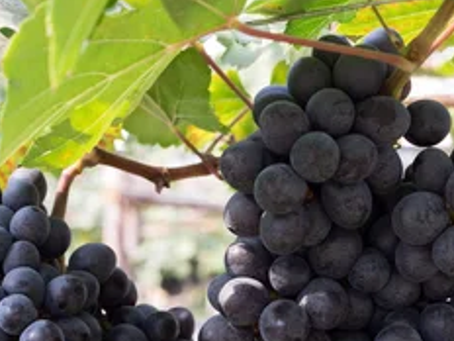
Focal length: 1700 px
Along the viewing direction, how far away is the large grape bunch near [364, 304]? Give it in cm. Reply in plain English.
Around 71.7 cm.

